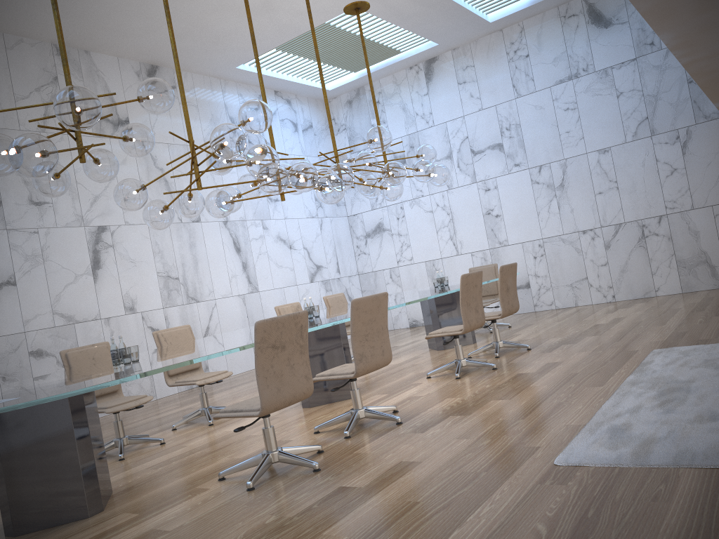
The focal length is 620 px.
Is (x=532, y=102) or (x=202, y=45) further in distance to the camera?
(x=532, y=102)

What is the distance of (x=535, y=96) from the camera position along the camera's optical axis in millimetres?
10706

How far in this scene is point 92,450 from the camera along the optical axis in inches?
153

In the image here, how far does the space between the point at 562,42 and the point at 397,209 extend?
423cm

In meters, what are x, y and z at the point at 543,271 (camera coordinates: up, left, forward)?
(-0.03, -3.21, 10.90)

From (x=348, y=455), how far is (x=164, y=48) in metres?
7.29

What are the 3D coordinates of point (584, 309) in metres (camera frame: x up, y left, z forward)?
(-0.64, -3.63, 10.04)

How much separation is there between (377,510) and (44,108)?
24.0 ft

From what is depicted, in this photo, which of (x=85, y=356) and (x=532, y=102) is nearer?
(x=85, y=356)

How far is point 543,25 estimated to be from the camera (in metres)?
10.5

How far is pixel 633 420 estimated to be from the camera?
11.9 ft

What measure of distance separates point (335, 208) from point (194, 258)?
156 inches

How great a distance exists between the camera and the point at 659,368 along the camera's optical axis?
481 centimetres

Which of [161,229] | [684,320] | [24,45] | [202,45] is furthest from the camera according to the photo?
[202,45]

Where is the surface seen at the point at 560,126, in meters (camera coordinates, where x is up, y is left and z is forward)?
(2.41, -3.40, 10.51)

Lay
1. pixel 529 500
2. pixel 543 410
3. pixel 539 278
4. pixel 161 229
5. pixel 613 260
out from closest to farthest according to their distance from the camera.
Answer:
pixel 529 500 → pixel 543 410 → pixel 161 229 → pixel 613 260 → pixel 539 278

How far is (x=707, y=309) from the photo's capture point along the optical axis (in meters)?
7.51

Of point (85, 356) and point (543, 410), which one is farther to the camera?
point (85, 356)

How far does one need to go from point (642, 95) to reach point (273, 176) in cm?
702

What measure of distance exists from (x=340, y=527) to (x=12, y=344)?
593 centimetres

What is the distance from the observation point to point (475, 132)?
1138 cm

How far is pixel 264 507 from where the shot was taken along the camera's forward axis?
3394 mm

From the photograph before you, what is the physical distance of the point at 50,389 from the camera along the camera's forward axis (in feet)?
11.5
